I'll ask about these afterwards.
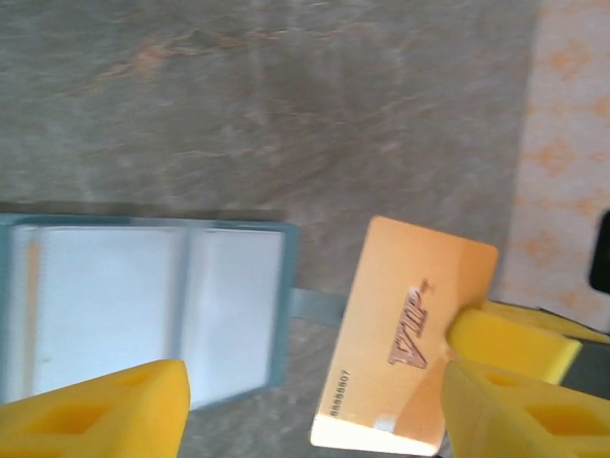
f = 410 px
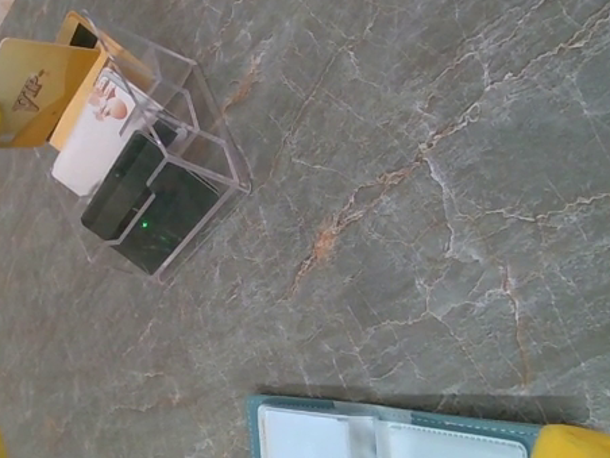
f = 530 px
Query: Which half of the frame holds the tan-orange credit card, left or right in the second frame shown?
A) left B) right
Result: A
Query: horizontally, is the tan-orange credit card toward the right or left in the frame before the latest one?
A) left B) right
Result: B
